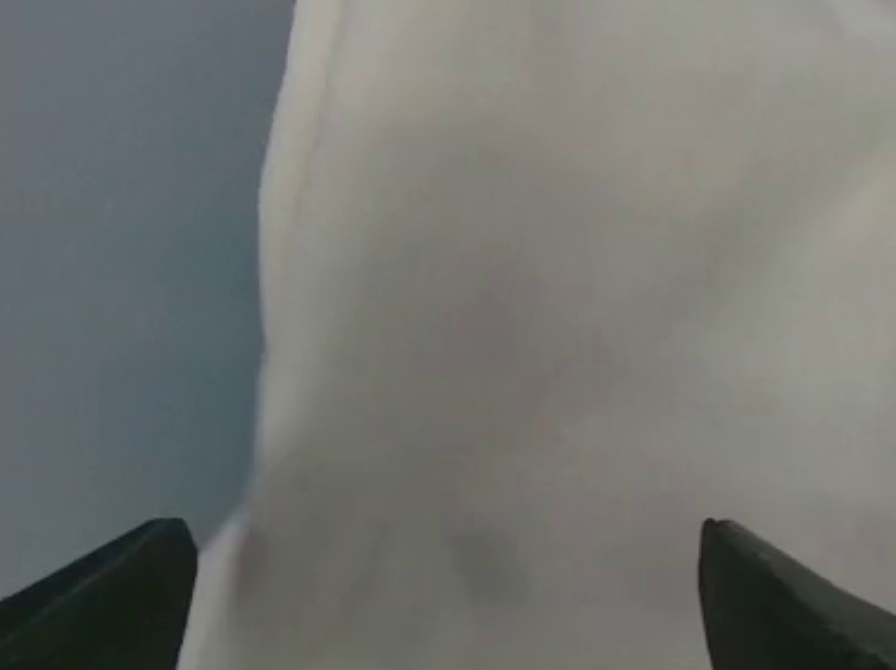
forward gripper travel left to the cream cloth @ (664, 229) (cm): 7.7
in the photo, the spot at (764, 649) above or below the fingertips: below
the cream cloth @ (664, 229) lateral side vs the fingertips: right
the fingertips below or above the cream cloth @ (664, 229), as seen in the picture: below
